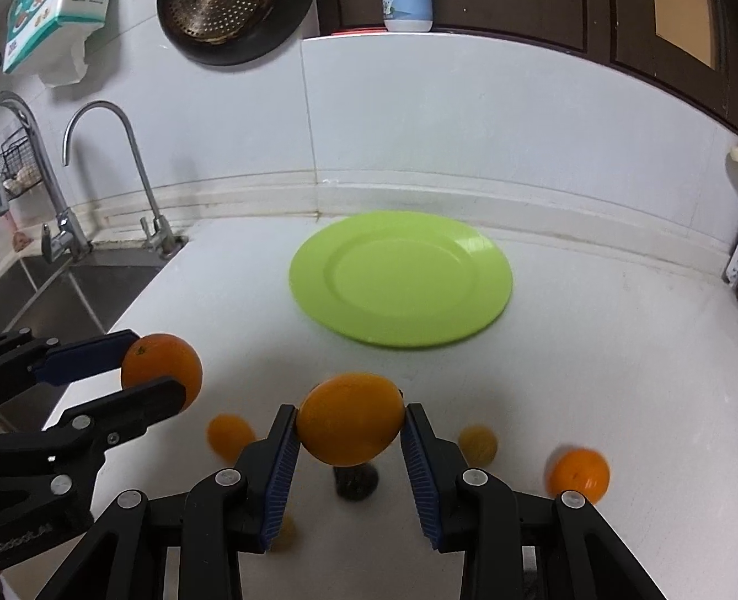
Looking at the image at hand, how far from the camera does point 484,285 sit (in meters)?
0.315

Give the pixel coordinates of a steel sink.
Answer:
(31,295)

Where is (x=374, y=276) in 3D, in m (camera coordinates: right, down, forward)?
(0.005, -0.024, 0.344)

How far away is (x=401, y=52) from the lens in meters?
0.318

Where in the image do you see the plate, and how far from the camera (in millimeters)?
[400,293], 322 millimeters

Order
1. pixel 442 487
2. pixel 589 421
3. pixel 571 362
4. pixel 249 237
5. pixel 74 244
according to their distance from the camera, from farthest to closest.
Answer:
pixel 74 244 > pixel 249 237 > pixel 571 362 > pixel 589 421 > pixel 442 487

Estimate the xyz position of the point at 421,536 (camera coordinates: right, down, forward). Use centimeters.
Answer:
(3.3, 13.7, 16.2)

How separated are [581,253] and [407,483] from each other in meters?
0.369

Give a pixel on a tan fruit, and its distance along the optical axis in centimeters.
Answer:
(477, 441), 18.7 centimeters

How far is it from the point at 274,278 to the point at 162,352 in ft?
0.785

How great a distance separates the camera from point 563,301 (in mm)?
315

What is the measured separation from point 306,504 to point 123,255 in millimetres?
521

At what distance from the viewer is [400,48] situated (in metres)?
0.314

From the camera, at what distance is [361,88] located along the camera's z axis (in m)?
0.356

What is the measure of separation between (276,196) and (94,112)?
0.409 metres

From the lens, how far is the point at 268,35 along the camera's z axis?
0.981 ft

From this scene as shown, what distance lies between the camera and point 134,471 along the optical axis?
0.607 feet

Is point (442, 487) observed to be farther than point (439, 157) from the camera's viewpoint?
No

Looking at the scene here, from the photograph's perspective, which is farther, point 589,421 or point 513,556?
point 589,421

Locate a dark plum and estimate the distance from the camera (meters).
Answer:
(357, 481), 0.172 meters

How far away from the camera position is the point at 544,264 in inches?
14.40

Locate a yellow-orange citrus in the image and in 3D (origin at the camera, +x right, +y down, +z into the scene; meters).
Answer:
[351,419], at (-0.005, 0.037, 0.100)
